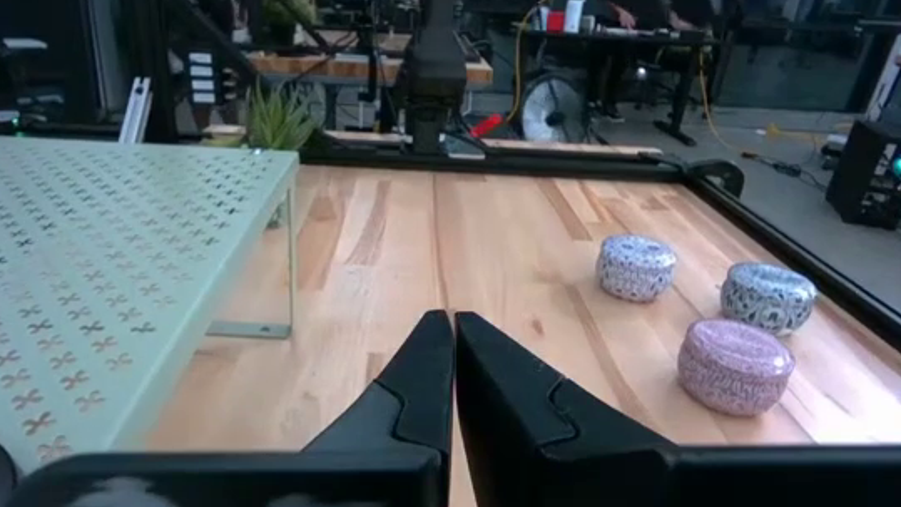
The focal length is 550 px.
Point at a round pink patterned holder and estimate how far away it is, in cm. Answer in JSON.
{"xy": [734, 362], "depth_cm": 32.8}
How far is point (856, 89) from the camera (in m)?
4.345
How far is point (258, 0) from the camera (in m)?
1.761
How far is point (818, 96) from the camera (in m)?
4.474
